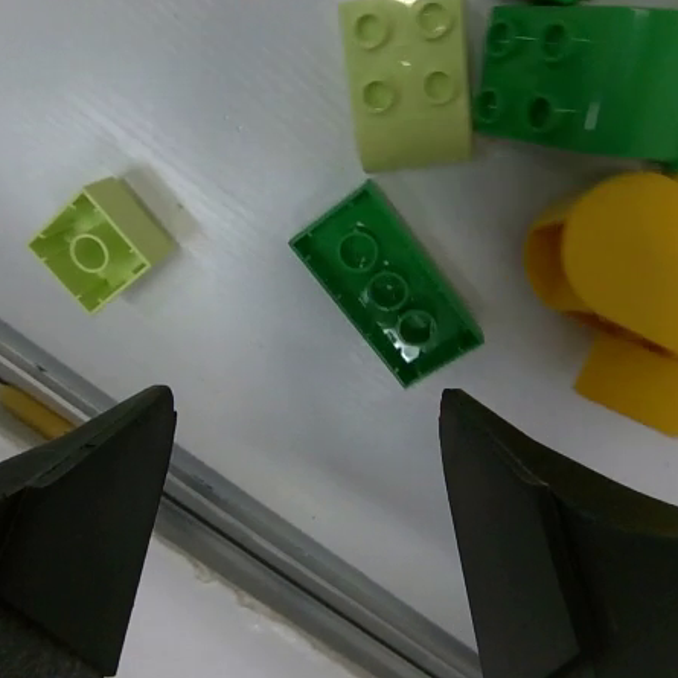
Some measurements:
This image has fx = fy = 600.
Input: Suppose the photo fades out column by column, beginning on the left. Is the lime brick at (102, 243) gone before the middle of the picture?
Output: Yes
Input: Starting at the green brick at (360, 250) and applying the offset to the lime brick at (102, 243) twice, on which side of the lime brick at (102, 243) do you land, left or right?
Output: Left
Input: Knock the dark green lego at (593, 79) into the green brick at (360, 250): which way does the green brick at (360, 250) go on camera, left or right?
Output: Left
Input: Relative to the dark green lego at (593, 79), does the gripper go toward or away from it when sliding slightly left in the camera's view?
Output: Away from
